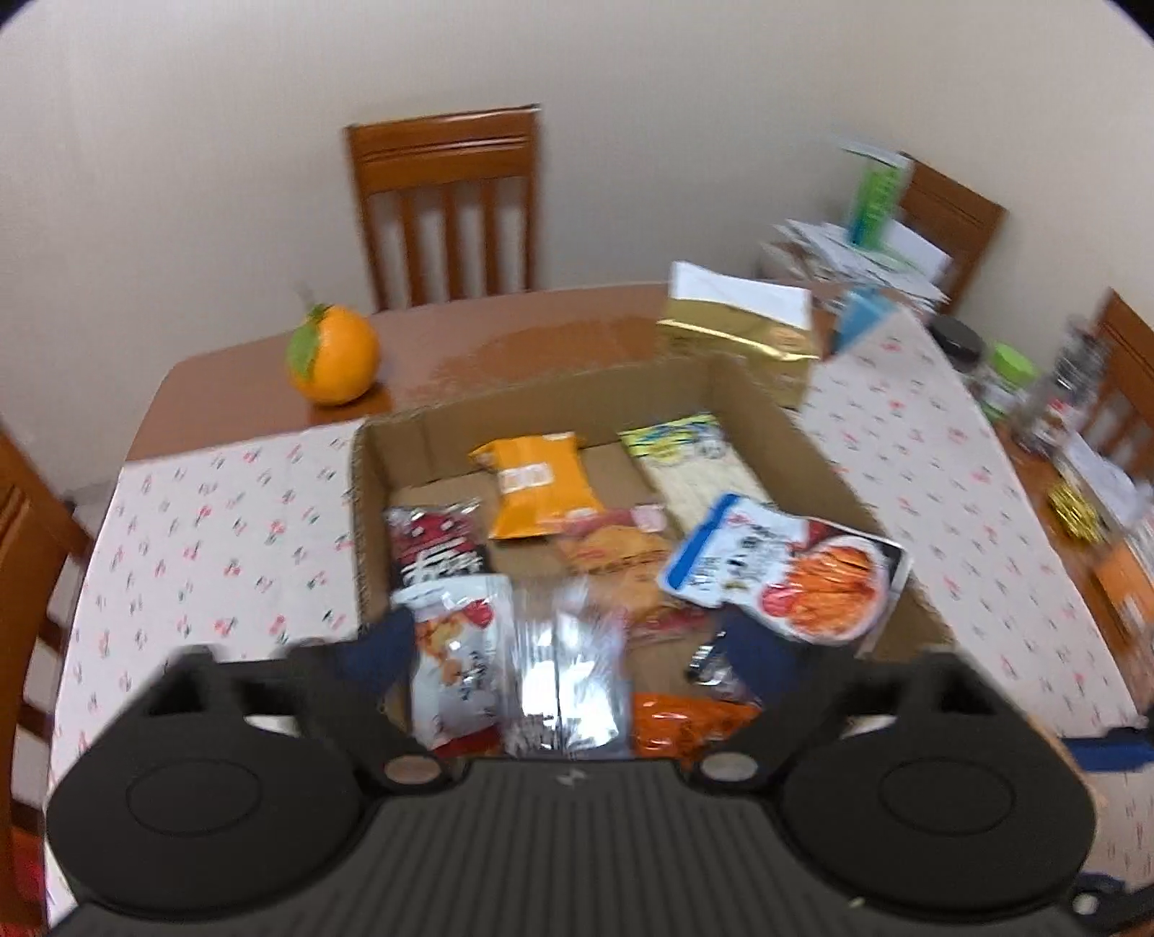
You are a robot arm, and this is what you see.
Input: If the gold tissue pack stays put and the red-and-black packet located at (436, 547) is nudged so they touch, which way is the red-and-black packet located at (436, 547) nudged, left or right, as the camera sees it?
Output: right
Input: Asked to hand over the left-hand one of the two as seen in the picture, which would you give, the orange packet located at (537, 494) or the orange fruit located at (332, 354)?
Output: the orange fruit
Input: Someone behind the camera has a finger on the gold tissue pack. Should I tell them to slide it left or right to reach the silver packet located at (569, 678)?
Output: left
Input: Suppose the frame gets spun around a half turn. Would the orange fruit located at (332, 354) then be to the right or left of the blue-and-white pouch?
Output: right
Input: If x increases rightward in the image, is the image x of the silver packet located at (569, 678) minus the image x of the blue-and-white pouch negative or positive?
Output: negative
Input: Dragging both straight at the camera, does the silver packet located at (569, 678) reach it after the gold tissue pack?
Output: no
